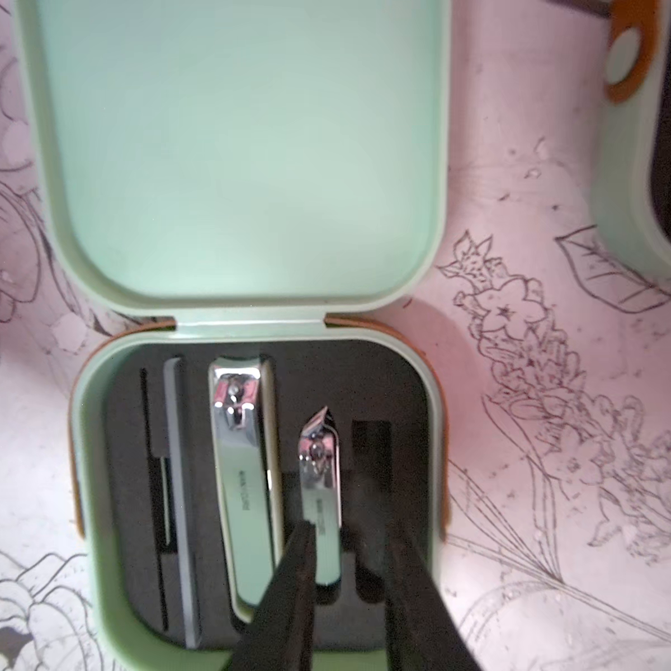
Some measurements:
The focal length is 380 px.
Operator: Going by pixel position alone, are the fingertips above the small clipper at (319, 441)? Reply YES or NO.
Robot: NO.
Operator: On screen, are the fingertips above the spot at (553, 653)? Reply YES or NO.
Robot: YES.
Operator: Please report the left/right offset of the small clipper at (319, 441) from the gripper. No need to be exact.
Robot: Left by 1 centimeter.
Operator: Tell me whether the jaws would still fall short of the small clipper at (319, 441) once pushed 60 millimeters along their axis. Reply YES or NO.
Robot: NO.
